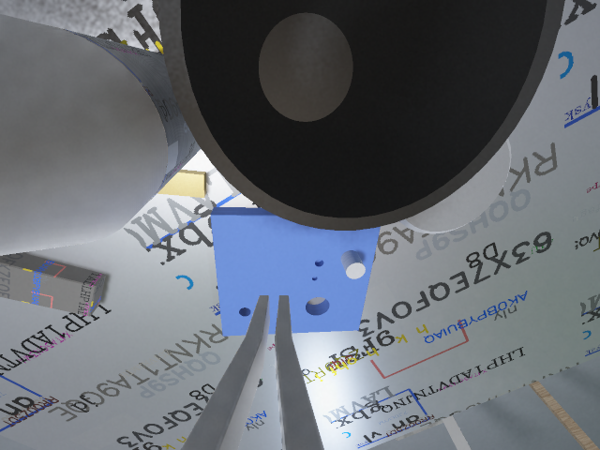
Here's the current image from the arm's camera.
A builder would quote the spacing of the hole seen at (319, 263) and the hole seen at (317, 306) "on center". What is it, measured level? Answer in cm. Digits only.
4.8
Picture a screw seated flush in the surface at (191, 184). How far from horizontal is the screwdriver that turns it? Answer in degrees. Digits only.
90
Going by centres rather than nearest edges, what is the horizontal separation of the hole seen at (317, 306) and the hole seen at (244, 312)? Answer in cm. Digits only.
6.5
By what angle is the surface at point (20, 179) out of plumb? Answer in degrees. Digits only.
26
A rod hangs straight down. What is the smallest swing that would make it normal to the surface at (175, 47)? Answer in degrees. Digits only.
0
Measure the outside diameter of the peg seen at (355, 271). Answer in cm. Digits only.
1.5
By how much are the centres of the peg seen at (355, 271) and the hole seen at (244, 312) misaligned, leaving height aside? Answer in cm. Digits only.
10.4
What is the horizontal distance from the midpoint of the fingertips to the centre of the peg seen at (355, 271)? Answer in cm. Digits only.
7.3
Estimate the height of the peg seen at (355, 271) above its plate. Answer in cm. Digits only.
1.8
